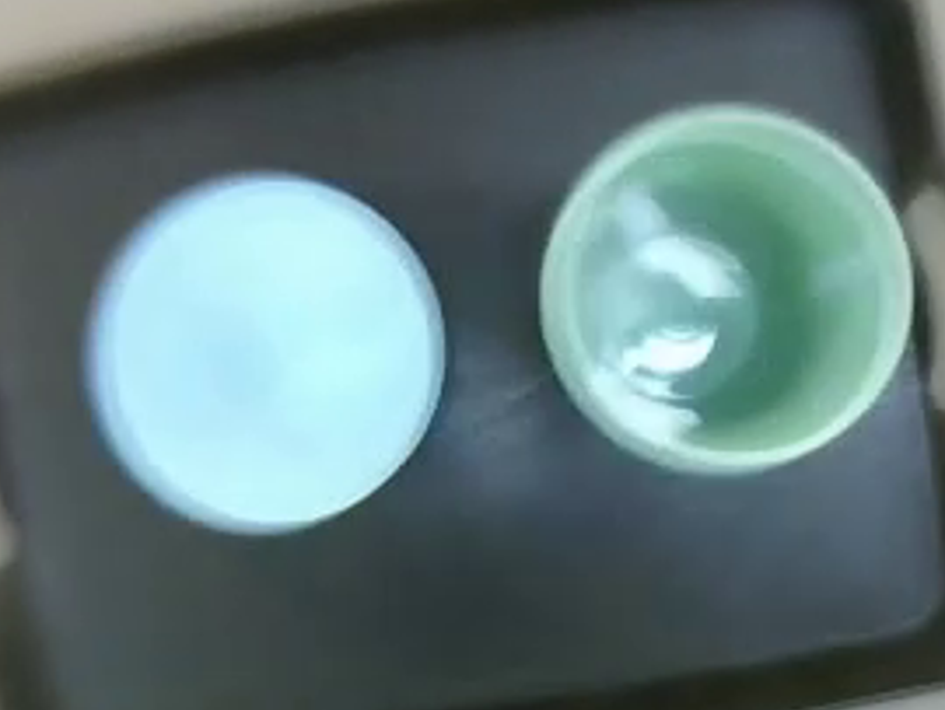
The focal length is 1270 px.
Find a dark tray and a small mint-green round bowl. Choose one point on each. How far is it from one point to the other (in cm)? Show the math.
Dark tray: at (537, 596), depth ≈ 48.2 cm
Small mint-green round bowl: at (803, 281), depth ≈ 36.9 cm
Gap in the image plane ≈ 13.3 cm
Depth gap = 48.2 - 36.9 = 11.3 cm
Straight-line distance = sqrt(gap in the image plane^2 + depth gap^2) = sqrt(13.3^2 + 11.3^2) = 17.5 cm
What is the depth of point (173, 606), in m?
0.455
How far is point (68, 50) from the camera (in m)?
0.431
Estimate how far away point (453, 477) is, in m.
0.471
